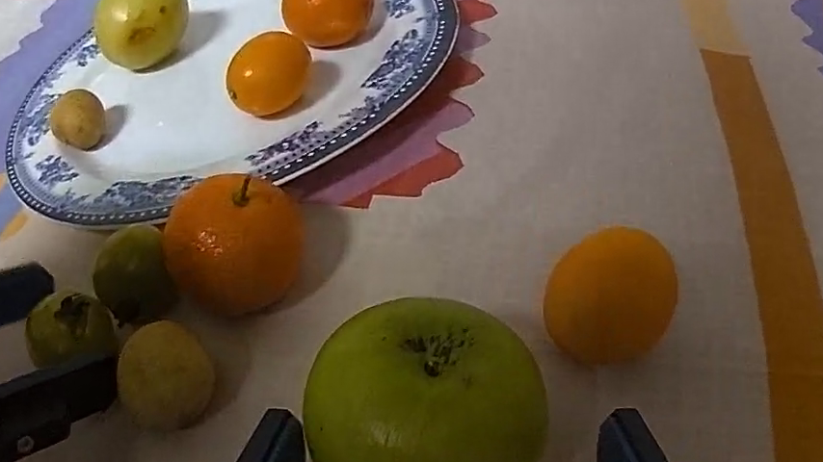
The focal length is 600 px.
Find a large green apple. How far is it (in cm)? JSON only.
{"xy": [423, 397], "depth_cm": 10.2}
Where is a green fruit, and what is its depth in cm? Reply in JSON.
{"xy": [140, 15], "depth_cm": 22.8}
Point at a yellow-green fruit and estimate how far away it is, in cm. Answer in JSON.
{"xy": [166, 376], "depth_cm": 13.2}
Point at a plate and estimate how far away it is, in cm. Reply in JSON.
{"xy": [172, 119], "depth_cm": 22.8}
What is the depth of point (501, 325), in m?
0.117
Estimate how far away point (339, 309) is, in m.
0.166
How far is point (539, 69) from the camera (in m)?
0.235
